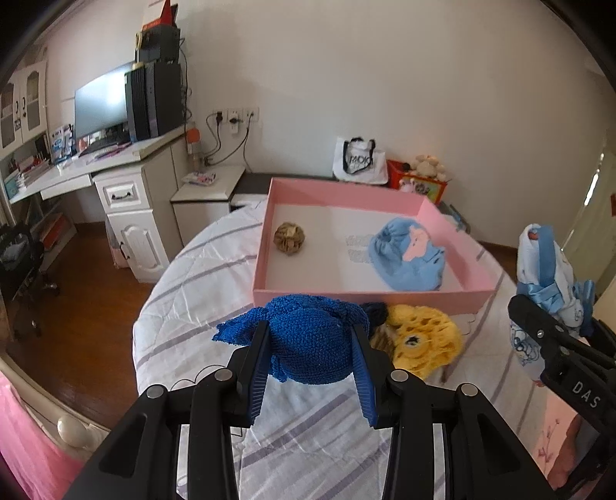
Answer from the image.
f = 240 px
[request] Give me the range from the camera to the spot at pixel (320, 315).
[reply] Around 12.6 centimetres
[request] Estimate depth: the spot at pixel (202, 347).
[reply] Around 24.1 centimetres
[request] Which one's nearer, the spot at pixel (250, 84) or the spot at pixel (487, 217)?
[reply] The spot at pixel (250, 84)
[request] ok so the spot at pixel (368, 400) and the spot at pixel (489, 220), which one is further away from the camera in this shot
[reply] The spot at pixel (489, 220)
